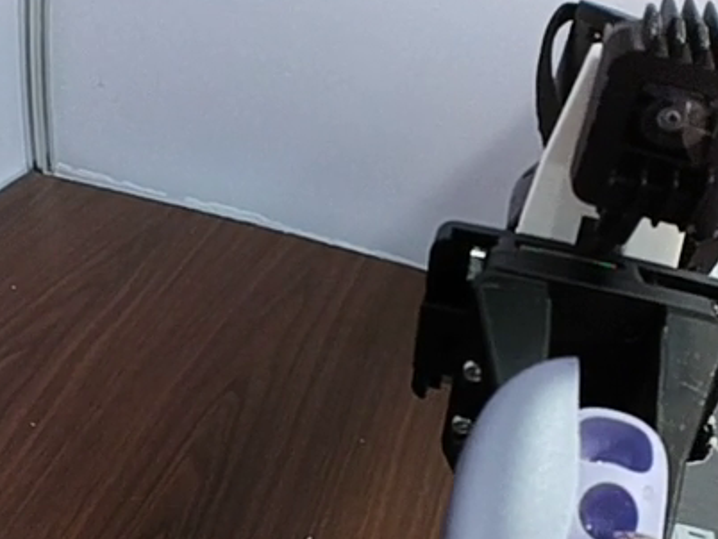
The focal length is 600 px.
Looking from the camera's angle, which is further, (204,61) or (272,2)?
(204,61)

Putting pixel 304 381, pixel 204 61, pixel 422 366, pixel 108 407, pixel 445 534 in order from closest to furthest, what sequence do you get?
pixel 445 534 → pixel 422 366 → pixel 108 407 → pixel 304 381 → pixel 204 61

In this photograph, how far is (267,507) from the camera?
37.5 centimetres

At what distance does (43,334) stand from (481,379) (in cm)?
45.1

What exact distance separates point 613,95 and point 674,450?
8.0 centimetres

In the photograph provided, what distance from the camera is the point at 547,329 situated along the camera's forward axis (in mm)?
145

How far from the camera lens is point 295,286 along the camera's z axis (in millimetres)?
594

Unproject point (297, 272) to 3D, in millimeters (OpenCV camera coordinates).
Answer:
(-63, 3, 616)

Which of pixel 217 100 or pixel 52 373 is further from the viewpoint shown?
pixel 217 100

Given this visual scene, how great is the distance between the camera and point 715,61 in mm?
103

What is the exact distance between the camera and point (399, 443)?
0.444 meters

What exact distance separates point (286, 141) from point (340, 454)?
0.398 meters

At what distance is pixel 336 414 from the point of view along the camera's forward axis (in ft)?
1.503

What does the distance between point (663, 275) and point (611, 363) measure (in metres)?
0.032

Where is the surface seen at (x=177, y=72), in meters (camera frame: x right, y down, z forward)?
(-0.218, -0.241, 0.682)

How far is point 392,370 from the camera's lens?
51.4 cm

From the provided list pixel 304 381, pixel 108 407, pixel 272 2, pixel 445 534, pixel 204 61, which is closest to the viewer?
pixel 445 534

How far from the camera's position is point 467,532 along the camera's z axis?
8.5cm

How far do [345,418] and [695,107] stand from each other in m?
0.385

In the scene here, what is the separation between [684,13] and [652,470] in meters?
0.098

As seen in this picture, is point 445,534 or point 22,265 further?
point 22,265

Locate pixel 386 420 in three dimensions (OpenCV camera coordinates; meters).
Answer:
(0.022, 0.118, 0.462)

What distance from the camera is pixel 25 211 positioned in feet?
2.101
